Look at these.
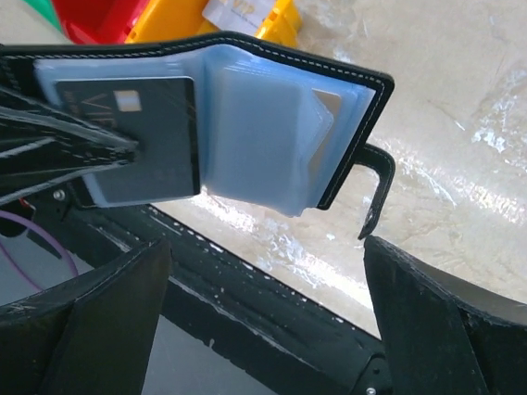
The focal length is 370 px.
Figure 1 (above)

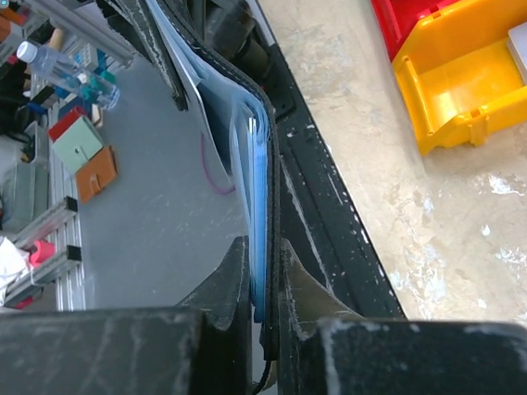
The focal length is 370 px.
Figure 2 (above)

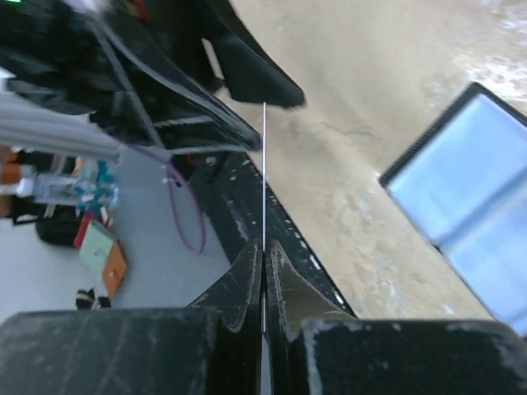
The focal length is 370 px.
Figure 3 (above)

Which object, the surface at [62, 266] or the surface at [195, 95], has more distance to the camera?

surface at [62, 266]

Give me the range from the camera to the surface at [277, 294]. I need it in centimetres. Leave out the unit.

8.6

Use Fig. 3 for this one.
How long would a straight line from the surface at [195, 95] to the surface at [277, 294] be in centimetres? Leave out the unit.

17.6

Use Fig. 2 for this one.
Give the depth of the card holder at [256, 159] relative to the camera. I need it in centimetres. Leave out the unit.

10.1

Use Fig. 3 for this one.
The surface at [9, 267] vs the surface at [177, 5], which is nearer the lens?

surface at [177, 5]

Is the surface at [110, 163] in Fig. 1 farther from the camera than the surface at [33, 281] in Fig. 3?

no

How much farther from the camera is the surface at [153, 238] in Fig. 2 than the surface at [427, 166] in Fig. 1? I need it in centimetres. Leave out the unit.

24.4

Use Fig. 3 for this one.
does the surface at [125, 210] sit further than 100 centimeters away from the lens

no

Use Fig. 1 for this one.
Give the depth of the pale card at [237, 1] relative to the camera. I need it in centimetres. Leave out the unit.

37.5

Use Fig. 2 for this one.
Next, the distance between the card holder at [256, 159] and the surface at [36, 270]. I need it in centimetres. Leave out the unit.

78.4

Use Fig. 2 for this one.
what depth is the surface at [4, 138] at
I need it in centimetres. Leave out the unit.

268.3

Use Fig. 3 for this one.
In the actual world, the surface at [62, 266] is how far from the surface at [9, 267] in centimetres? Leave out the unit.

32.2

